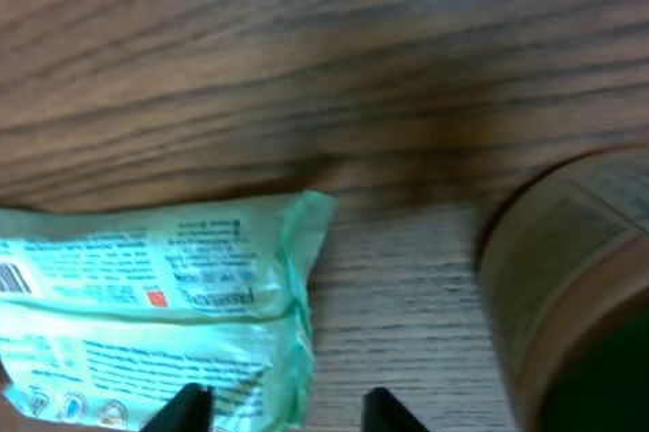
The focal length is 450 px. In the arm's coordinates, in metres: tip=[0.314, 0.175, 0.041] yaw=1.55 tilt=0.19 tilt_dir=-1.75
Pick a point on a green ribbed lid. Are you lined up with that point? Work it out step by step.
Green ribbed lid: at (638, 416)
Going straight down, the gripper lands at: (309, 339)
Error right in the image ≈ 0.054 m
Error up in the image ≈ 0.023 m, after correcting for the viewing angle (in raw pixels, the point is below the landing spot)
Image right, in the arm's axes = (cos(yaw), sin(yaw)) = (cos(1.55), sin(1.55)) = (0.021, 1.000)
Image up, in the arm's axes = (-sin(yaw), cos(yaw)) = (-1.000, 0.021)
Move = error right × image right + error up × image up = 0.054 × (0.021, 1.000) + 0.023 × (-1.000, 0.021) = (-0.022, 0.054) m
Target = tip + move = (0.314, 0.175) + (-0.022, 0.054) = (0.292, 0.229) m
Distance to move = √((-0.022)² + 0.054²) = 0.058 m
Lined up (within 0.02 m)? 0.058 ≥ 0.02, so no
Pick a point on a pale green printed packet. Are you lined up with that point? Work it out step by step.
Pale green printed packet: at (140, 302)
Going straight down, the gripper lands at: (309, 339)
Error right in the image ≈ -0.047 m
Error up in the image ≈ 0.005 m
Image right, in the arm's axes = (cos(yaw), sin(yaw)) = (cos(1.55), sin(1.55)) = (0.021, 1.000)
Image up, in the arm's axes = (-sin(yaw), cos(yaw)) = (-1.000, 0.021)
Move = error right × image right + error up × image up = -0.047 × (0.021, 1.000) + 0.005 × (-1.000, 0.021) = (-0.006, -0.047) m
Target = tip + move = (0.314, 0.175) + (-0.006, -0.047) = (0.308, 0.128) m
Distance to move = √((-0.006)² + (-0.047)²) = 0.047 m
Lined up (within 0.02 m)? 0.047 ≥ 0.02, so no
